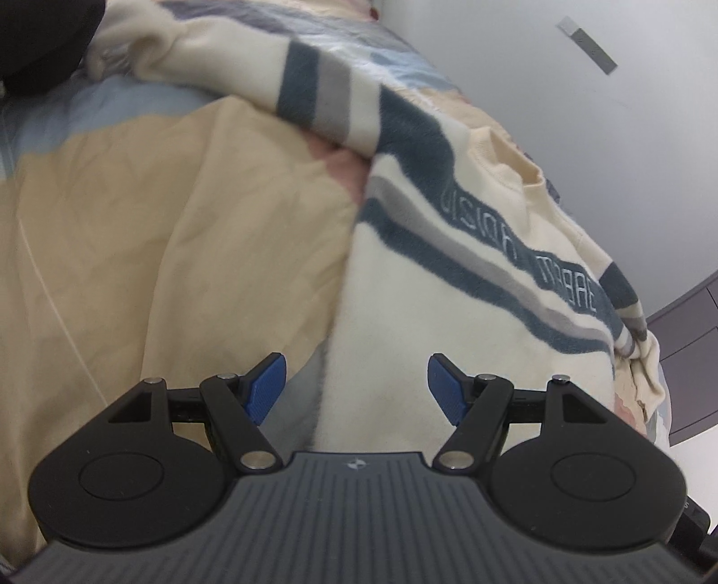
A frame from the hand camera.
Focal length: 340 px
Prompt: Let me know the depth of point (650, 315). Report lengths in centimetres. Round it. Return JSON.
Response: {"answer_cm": 151}

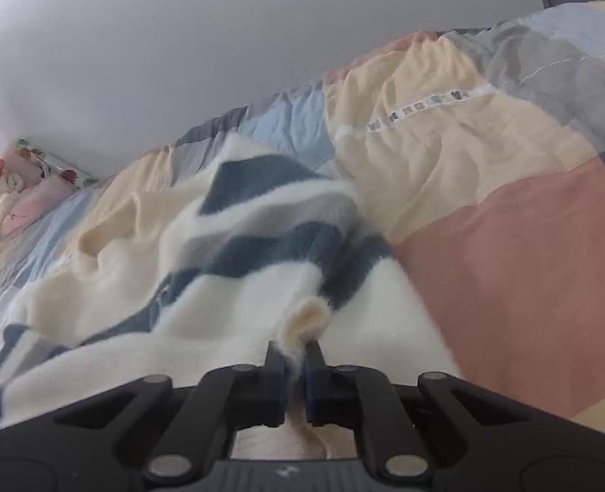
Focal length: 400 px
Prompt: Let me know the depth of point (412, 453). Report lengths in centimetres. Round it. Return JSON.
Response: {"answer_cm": 6}

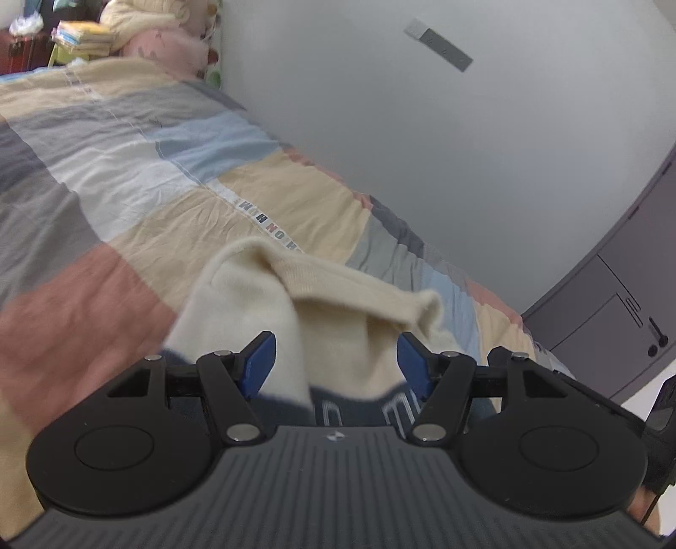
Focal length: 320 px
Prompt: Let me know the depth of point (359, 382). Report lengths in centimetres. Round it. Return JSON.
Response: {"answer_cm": 34}

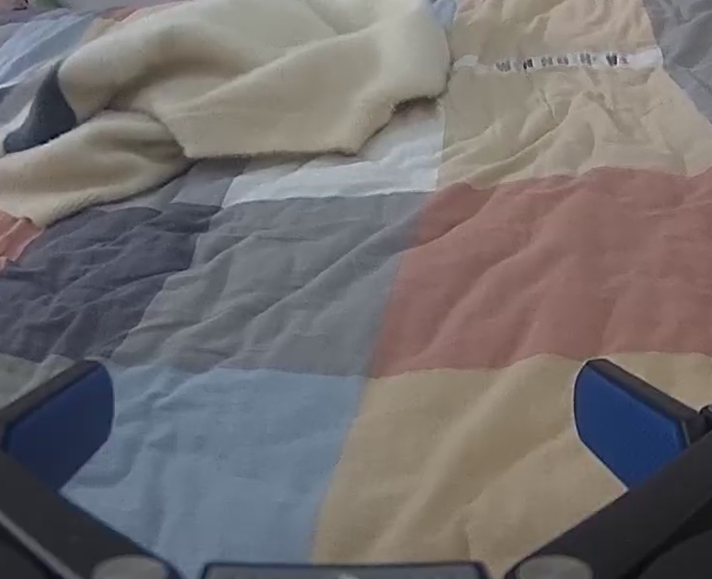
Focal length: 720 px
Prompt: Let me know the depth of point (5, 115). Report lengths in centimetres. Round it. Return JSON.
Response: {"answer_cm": 70}

